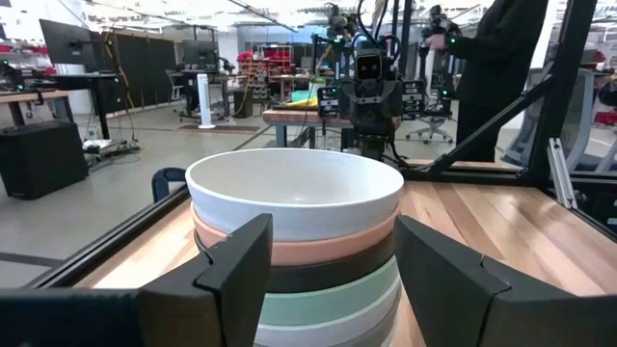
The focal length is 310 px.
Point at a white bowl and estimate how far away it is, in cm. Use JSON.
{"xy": [326, 192], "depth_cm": 29.0}
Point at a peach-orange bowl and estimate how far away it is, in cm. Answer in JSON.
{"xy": [322, 251], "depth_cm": 16.9}
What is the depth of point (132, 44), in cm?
500.6
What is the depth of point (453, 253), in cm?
7.4
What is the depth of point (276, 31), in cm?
536.5
